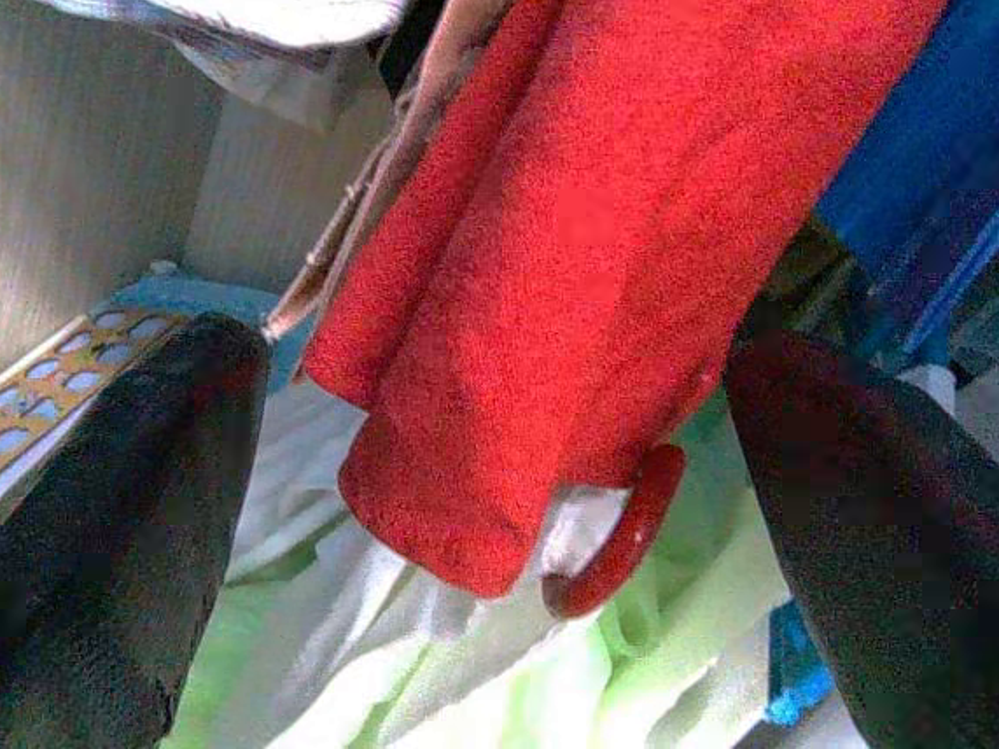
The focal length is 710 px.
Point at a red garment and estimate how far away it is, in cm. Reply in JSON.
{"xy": [688, 65], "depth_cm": 7.9}
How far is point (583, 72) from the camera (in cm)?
8.0
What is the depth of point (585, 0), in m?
0.081
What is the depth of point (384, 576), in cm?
19.4
